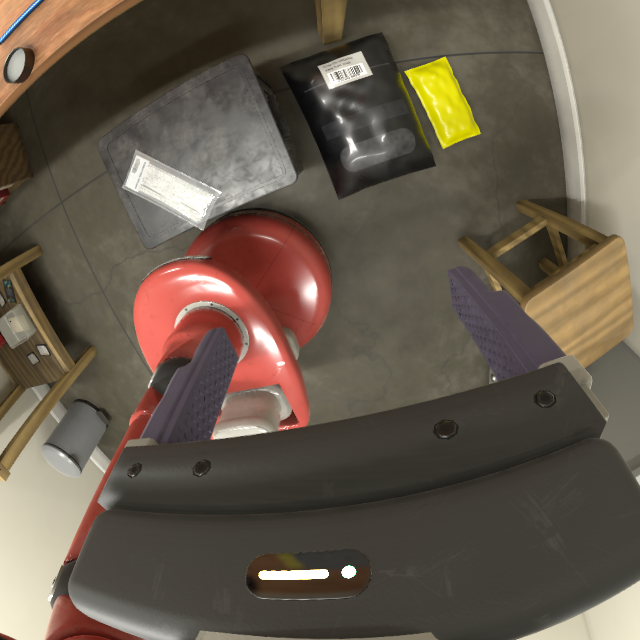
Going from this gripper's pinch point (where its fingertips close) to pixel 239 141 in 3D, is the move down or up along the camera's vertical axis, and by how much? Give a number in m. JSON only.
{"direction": "up", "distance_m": 0.374}

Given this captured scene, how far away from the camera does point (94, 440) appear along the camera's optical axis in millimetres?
1385

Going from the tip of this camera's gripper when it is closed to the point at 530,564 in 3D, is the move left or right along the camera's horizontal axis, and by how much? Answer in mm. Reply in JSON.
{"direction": "right", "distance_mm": 20}

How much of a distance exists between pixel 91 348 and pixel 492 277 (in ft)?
5.225

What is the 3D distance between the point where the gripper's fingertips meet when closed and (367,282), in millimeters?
968

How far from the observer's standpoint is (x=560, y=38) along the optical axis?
1.819ft

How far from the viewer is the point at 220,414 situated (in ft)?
2.648

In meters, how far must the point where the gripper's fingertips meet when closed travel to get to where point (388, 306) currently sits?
1.019

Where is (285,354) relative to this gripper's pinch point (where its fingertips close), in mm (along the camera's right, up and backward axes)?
(-81, -75, -554)

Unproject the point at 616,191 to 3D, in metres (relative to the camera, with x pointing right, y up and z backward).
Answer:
(0.865, 0.375, -0.646)

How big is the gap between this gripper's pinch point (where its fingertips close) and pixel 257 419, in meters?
0.586

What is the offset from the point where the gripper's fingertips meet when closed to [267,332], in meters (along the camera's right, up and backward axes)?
(-0.115, -0.027, -0.521)

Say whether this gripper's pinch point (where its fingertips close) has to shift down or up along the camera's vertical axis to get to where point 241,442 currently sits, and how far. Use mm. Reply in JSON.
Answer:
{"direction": "down", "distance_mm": 28}

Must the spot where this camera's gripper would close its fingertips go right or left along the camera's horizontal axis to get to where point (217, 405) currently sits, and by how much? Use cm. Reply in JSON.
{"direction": "left", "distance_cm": 5.0}

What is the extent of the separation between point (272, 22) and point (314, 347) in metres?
1.115

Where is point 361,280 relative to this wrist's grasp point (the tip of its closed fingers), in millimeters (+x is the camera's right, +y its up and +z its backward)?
(130, 130, -945)

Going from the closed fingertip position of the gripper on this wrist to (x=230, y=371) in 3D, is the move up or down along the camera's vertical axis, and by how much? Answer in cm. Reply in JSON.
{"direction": "down", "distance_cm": 2.6}

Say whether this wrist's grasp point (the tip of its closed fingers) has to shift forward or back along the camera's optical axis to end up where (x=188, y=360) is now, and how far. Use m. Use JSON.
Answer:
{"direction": "forward", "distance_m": 0.364}

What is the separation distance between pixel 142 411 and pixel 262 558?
443 mm

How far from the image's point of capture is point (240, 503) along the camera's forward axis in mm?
54
